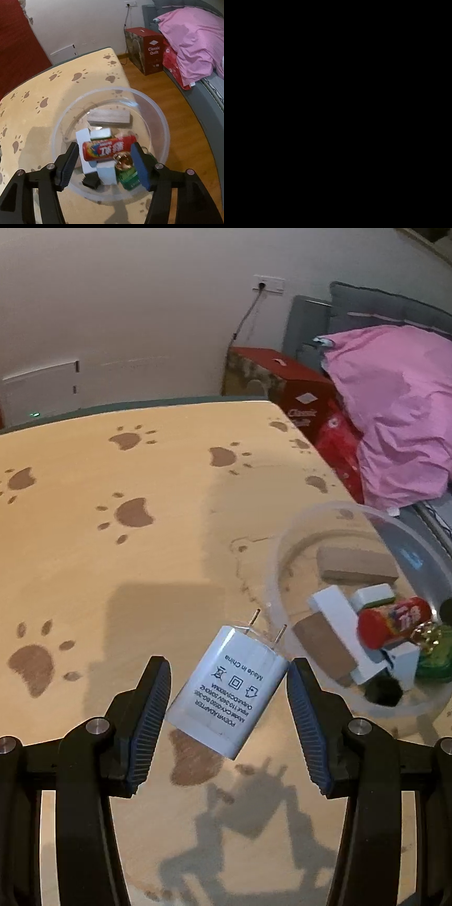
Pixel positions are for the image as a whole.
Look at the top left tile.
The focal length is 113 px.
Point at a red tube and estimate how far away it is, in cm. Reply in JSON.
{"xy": [109, 148], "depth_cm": 17.3}
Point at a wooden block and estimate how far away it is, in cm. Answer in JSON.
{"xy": [109, 117], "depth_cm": 23.3}
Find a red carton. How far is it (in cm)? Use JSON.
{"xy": [147, 50], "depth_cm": 103.2}
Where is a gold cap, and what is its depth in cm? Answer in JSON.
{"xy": [124, 161], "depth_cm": 16.3}
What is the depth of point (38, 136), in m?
0.270
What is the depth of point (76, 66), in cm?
40.4
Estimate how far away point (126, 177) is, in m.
0.144
